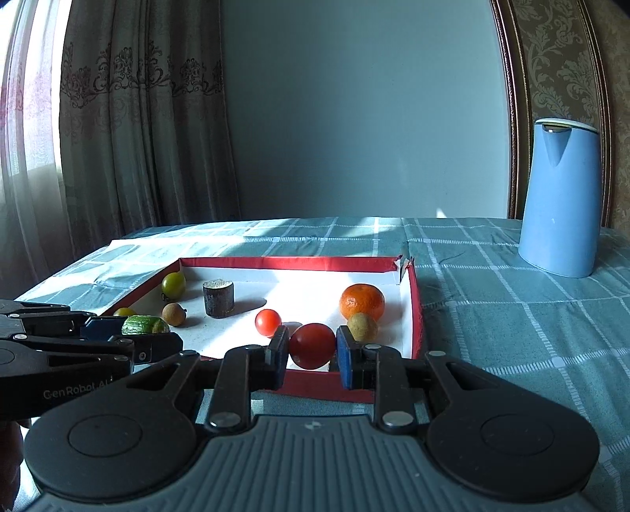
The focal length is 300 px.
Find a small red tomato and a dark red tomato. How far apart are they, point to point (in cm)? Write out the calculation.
Small red tomato: pixel (268, 322), depth: about 26.8 cm
Dark red tomato: pixel (312, 345), depth: about 13.1 cm
Gap in the image plane: about 4.4 cm
Depth gap = 26.8 - 13.1 = 13.7 cm
Total distance = sqrt(gap in the image plane^2 + depth gap^2) = sqrt(4.4^2 + 13.7^2) = 14.4 cm
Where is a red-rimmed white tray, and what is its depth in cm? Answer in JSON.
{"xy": [415, 299], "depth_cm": 25.5}
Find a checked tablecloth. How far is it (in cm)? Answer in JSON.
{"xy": [512, 315], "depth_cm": 25.2}
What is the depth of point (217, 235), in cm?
61.6
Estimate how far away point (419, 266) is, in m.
0.39
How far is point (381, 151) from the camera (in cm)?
103.8
